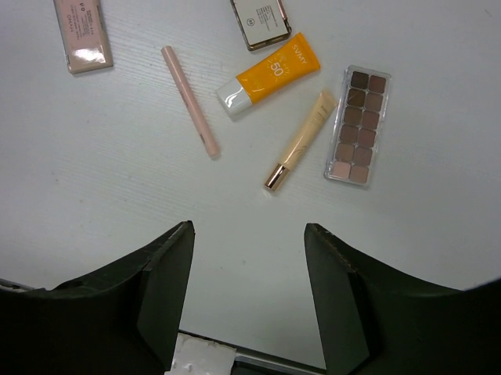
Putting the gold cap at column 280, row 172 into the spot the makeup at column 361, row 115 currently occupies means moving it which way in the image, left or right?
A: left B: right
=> B
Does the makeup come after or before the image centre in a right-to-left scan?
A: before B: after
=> A
